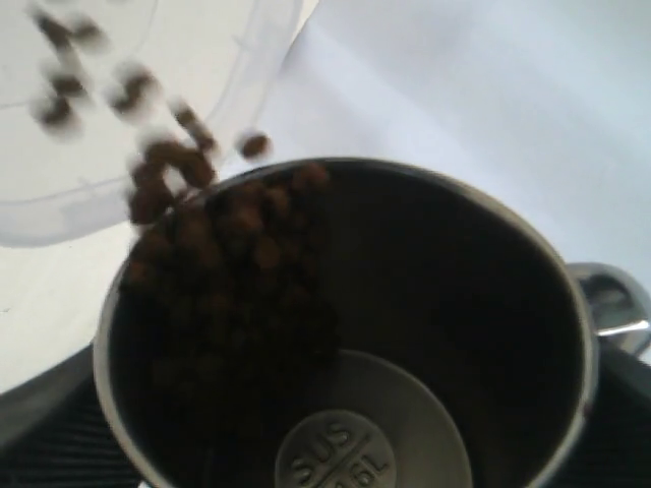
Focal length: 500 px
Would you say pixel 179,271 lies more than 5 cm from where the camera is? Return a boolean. true
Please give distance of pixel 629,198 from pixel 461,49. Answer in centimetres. 16.7 cm
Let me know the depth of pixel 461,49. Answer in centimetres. 40.1 cm
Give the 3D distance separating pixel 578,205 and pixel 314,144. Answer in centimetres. 22.2 cm
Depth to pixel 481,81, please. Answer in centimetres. 39.6 cm
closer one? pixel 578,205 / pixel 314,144 pixel 578,205
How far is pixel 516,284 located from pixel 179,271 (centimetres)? 6.9 cm
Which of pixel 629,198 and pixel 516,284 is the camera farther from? pixel 629,198
